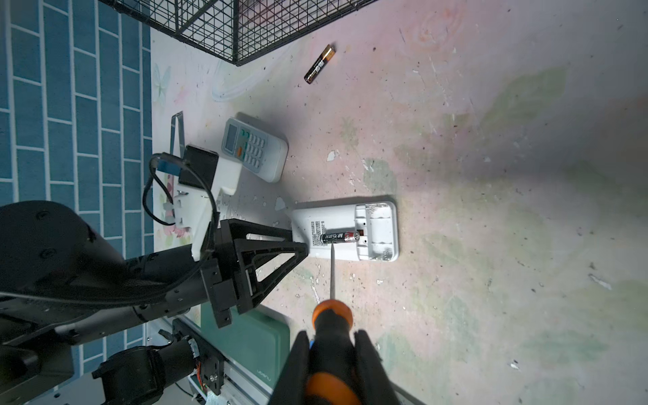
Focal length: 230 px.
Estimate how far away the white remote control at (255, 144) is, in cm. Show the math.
True span ≈ 5.4 cm
Opposite edges: (245, 167), (261, 131)
Span in pixels = √((261 - 245)² + (167 - 131)²) = 39 px
Distance = focal length × true span / span in pixels = 230 × 5.4 / 39 = 31.8 cm
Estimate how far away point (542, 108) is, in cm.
15.7
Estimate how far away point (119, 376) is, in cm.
33.7
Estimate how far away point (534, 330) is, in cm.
16.3
